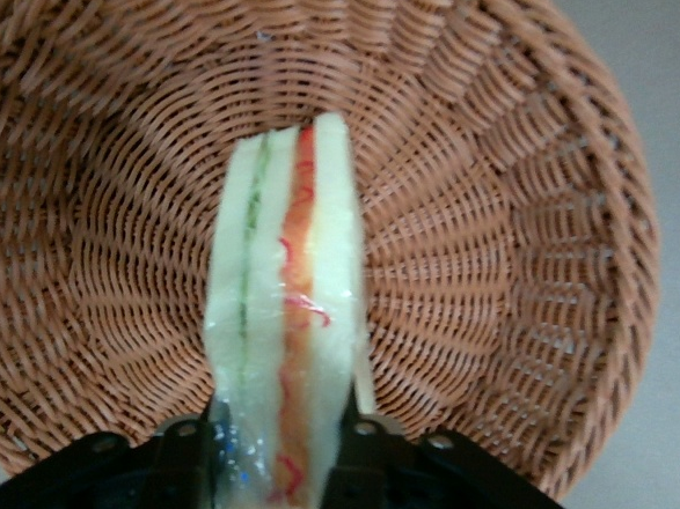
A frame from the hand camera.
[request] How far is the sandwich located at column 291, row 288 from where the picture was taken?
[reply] Approximately 0.138 m.
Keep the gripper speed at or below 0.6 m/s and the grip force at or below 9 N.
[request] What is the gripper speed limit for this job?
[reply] The gripper speed limit is 0.6 m/s.
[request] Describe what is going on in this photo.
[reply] A black gripper is holding a wrapped sandwich over a round wicker basket. The basket has nothing else clearly visible in it, and a plain grey surface shows at the edge of the picture.
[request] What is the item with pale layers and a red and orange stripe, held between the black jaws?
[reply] It is a sandwich in clear plastic wrapping.
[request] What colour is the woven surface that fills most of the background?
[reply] It is a light brown.
